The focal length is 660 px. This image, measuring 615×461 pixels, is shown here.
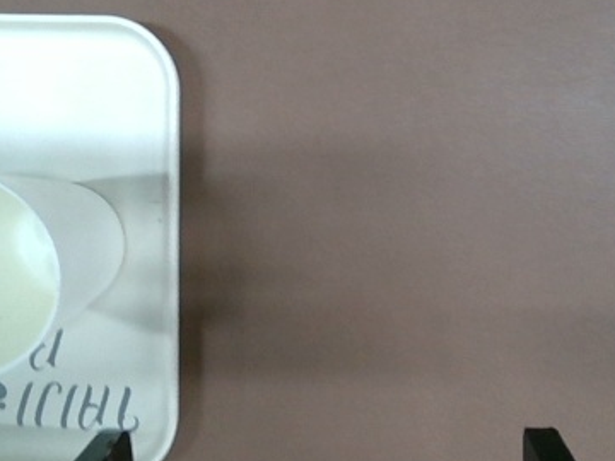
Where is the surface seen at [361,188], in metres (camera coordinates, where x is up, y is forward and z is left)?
(0.020, 0.310, -0.026)

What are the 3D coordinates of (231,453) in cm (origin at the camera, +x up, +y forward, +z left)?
(-11.0, 33.8, 3.7)

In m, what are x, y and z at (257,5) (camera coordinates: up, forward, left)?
(0.105, 0.306, 0.023)

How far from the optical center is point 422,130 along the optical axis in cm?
30.2

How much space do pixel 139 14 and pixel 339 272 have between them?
154 millimetres

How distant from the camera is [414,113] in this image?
302 millimetres

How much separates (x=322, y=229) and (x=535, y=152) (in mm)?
106

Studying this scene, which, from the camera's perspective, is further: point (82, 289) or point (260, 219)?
point (260, 219)

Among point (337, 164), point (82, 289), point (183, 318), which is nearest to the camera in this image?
point (82, 289)

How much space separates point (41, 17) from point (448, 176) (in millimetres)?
202

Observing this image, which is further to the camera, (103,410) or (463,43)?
(103,410)

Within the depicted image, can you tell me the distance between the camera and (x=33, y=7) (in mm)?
322

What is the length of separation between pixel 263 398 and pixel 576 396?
5.95 inches

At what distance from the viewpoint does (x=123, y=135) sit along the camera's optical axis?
1.048ft

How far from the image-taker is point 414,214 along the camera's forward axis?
30.8 cm

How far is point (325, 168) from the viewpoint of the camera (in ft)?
1.022

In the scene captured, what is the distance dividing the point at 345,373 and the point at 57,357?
0.143m

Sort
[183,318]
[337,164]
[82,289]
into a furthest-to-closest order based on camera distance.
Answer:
[183,318] > [337,164] > [82,289]

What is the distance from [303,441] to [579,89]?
8.43 inches

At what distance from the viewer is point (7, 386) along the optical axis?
34.6cm

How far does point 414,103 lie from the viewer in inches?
11.86

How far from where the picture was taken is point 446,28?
0.295 m

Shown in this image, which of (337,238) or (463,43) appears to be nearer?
(463,43)
